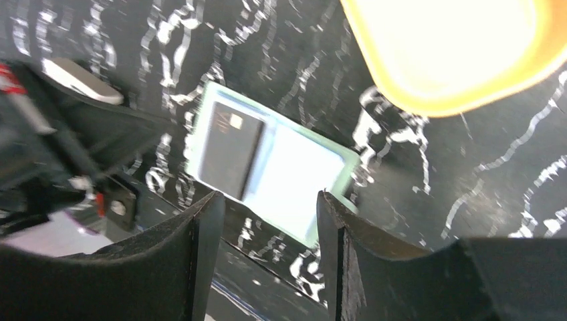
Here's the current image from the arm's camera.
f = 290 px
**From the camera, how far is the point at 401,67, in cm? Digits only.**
20.6

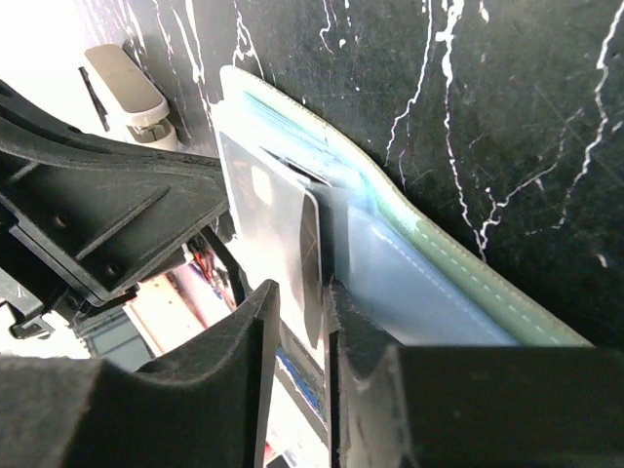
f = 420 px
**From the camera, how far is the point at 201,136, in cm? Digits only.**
24.1

